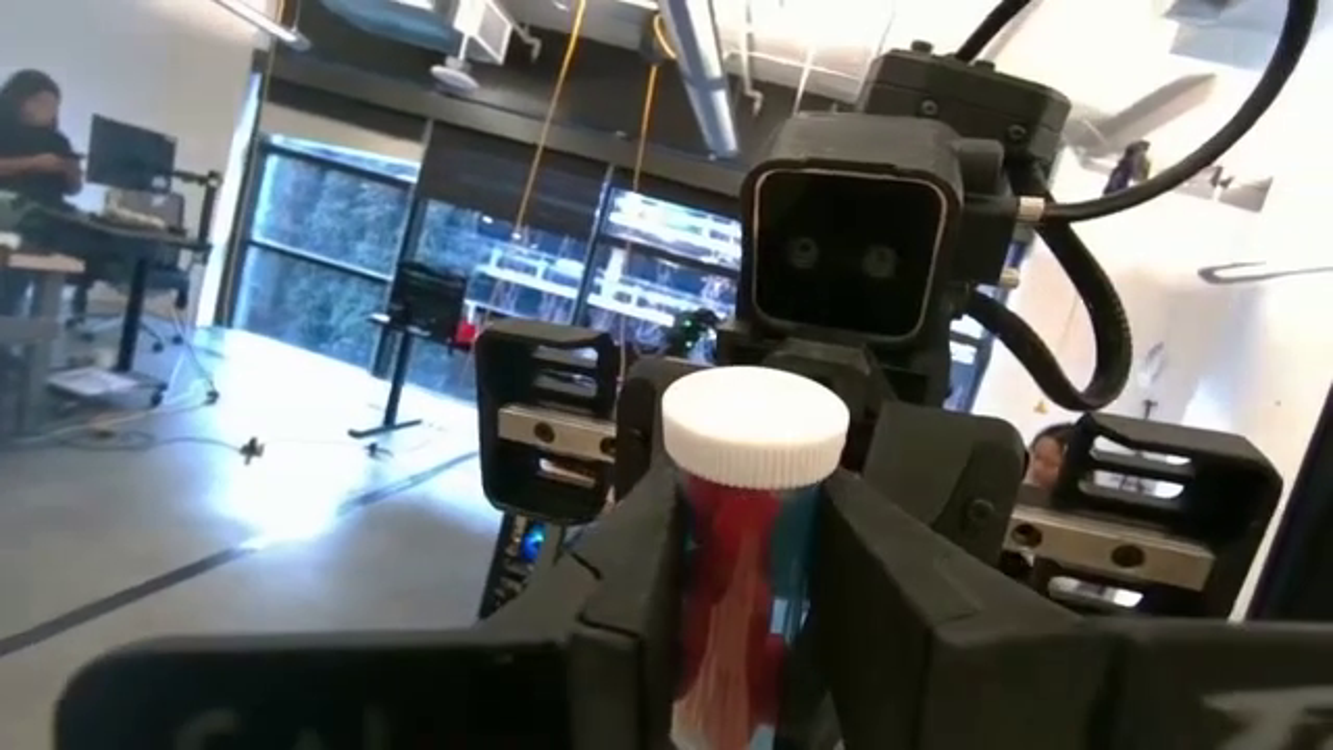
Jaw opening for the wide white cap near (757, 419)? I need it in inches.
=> 1.0in
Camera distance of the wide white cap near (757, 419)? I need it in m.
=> 0.093m
